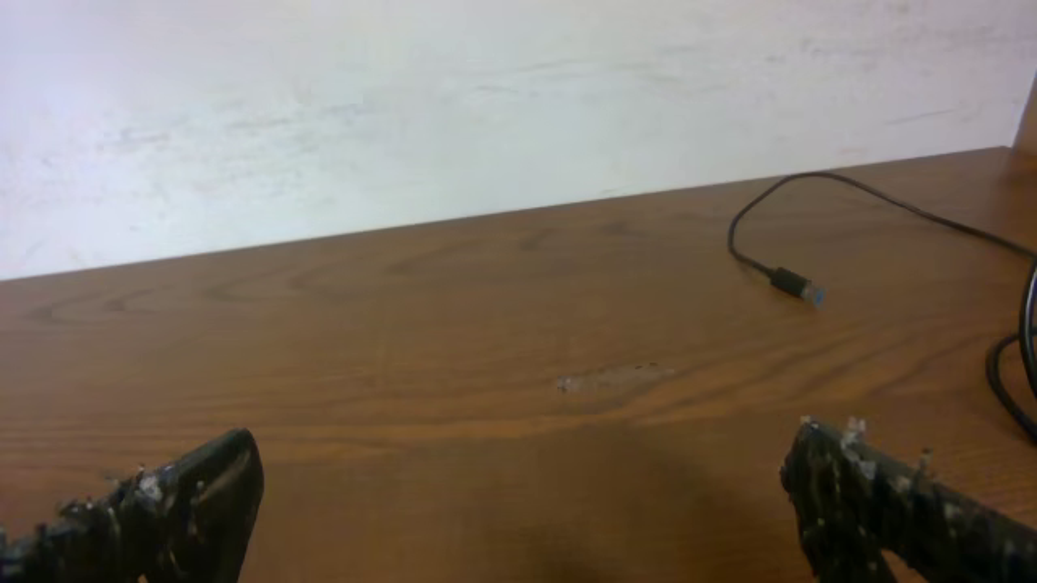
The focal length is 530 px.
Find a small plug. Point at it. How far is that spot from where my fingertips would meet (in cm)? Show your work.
Where the fingertips would meet: pixel (512, 482), depth ≈ 9.5 cm
Small plug: pixel (789, 282), depth ≈ 41.2 cm
Ahead = object depth − fingertip depth = 41.2 − 9.5 = 31.7 cm
Right of the fingertips ≈ 21.7 cm
Down from the fingertips ≈ -4.0 cm
Straight-line distance = √(ahead² + right² + down²) = √(31.7² + 21.7² + (-4.0)²) = 38.6 cm
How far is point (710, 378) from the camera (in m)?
0.345
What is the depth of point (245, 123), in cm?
55.7
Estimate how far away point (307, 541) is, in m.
0.282
